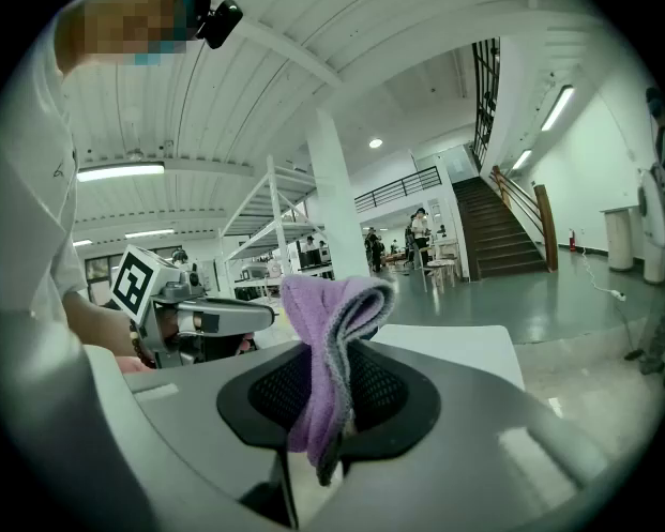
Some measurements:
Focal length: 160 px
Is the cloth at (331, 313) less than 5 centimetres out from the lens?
No.

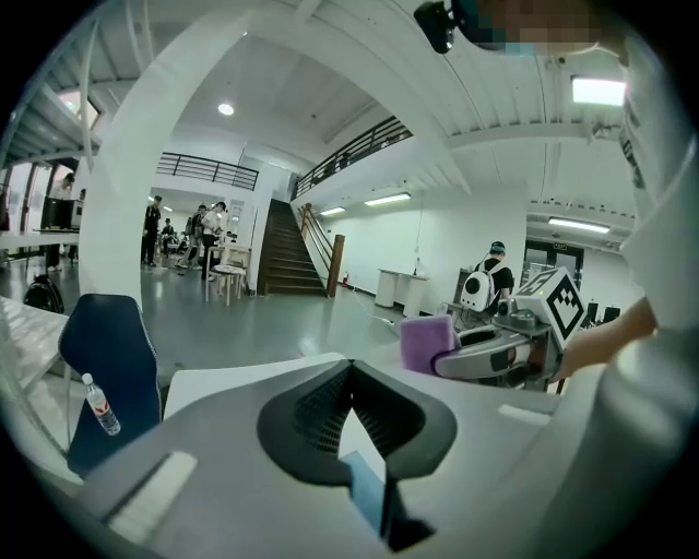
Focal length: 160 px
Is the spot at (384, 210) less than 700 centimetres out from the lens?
Yes.

